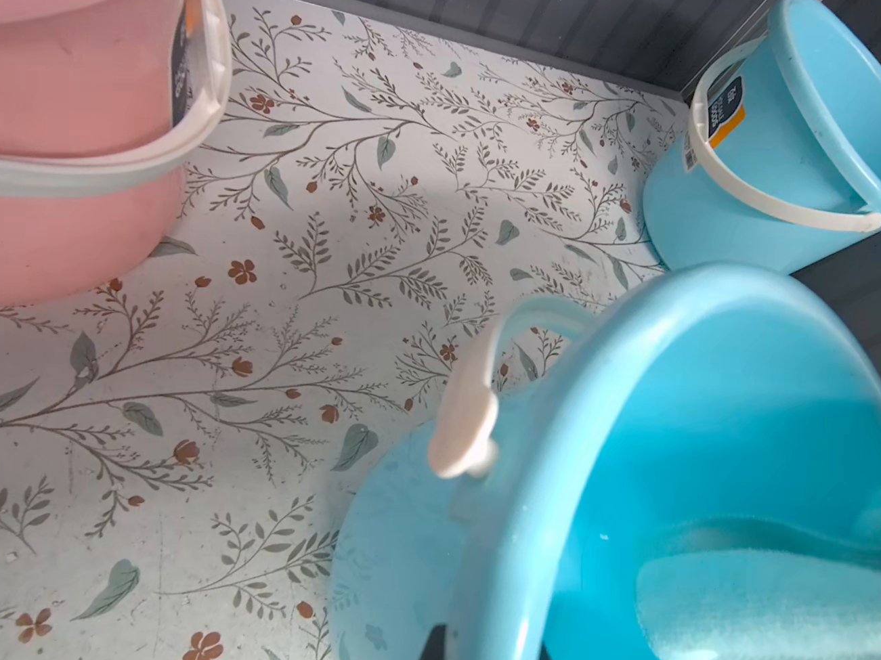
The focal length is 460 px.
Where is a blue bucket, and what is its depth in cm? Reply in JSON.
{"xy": [803, 160], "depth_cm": 34.7}
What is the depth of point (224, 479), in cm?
24.8
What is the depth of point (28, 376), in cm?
22.4
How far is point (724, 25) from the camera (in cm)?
58.2
